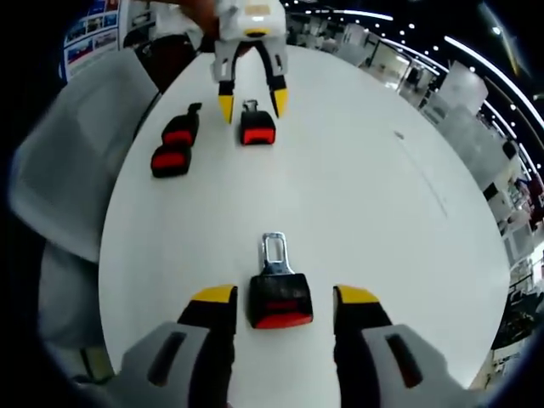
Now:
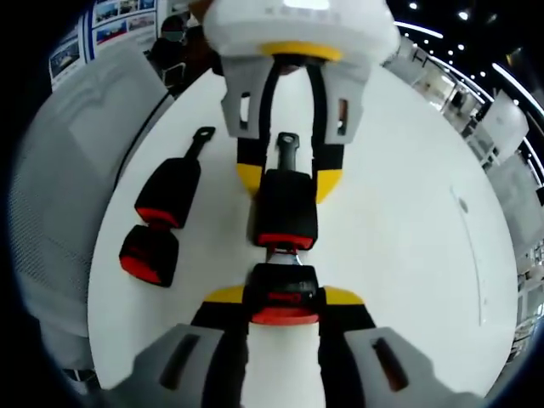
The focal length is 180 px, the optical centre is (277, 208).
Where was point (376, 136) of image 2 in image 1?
[313, 97]
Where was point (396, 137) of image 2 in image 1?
[331, 96]
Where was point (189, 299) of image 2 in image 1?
[200, 177]
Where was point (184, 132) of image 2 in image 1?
[179, 107]
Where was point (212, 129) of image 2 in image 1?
[200, 104]
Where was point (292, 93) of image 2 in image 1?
[250, 80]
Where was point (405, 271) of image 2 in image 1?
[343, 157]
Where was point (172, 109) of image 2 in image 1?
[163, 98]
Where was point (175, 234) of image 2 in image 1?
[187, 149]
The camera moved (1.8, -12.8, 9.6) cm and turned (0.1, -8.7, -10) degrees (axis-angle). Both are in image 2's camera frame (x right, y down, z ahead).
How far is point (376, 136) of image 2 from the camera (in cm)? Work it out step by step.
Same point in image 1: (313, 97)
Lens distortion: too large to triangulate
Depth ≈ 27.1 cm
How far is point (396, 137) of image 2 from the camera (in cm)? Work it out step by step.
Same point in image 1: (331, 96)
Lens distortion: too large to triangulate
Depth ≈ 28.7 cm
